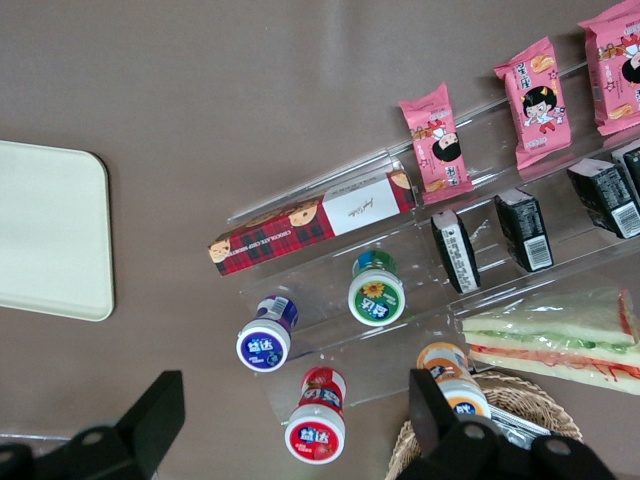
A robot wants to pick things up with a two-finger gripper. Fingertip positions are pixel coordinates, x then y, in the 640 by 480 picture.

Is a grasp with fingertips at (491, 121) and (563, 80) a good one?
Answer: Yes

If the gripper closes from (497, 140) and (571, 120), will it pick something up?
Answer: Yes

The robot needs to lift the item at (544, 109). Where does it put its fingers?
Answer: [[494, 129], [563, 82]]

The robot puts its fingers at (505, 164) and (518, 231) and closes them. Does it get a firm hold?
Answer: No

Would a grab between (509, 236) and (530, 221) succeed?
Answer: No

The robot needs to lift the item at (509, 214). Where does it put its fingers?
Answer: [[495, 237], [545, 220]]

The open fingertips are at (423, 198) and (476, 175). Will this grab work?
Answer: No

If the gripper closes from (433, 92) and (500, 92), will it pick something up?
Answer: No

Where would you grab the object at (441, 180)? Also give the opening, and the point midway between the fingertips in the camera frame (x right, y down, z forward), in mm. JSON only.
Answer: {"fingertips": [[396, 132], [468, 156]], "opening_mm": 89, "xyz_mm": [128, -114, 456]}

